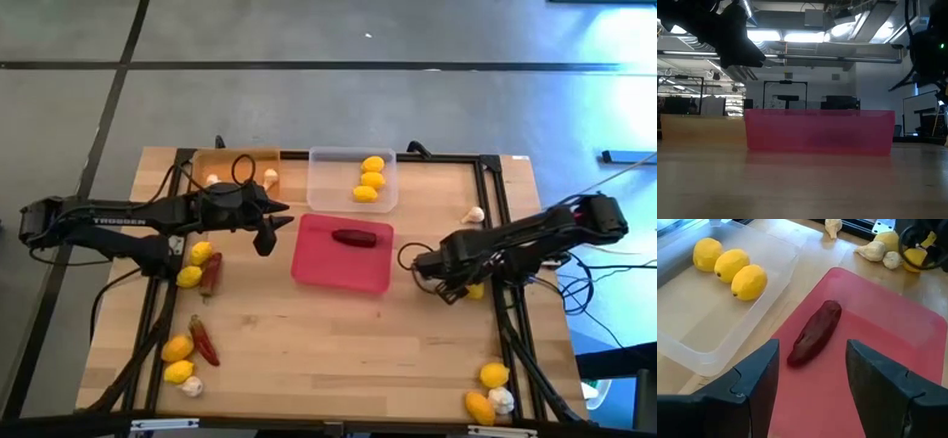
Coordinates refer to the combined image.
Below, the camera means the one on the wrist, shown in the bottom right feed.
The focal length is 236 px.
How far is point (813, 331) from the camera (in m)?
0.324
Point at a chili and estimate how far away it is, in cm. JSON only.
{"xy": [815, 330], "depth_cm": 32.5}
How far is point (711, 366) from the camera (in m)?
0.270
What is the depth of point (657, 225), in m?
1.996
